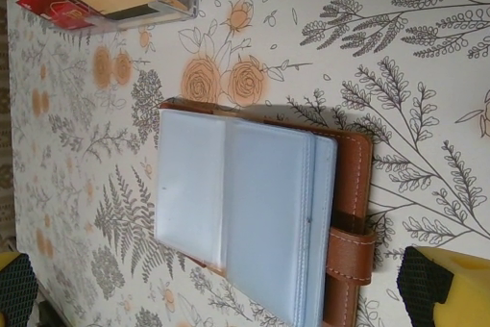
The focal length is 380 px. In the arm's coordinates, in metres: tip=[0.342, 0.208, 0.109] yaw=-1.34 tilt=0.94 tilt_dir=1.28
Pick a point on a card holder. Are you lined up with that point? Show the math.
Card holder: at (351, 244)
Going straight down, the gripper lands at: (391, 203)
Offset right in the picture ≈ -0.011 m
Offset up in the picture ≈ -0.018 m
Picture right, in the arm's axes = (cos(yaw), sin(yaw)) = (cos(-1.34), sin(-1.34)) = (0.229, -0.973)
Picture up, in the arm's axes = (-sin(yaw), cos(yaw)) = (0.973, 0.229)
Move = offset right × picture right + offset up × picture up = -0.011 × (0.229, -0.973) + (-0.018) × (0.973, 0.229) = (-0.020, 0.007) m
Goal = tip + move = (0.342, 0.208) + (-0.020, 0.007) = (0.322, 0.215) m
Distance to move = √((-0.020)² + 0.007²) = 0.021 m
Lined up (within 0.02 m)? 0.021 ≥ 0.02, so no
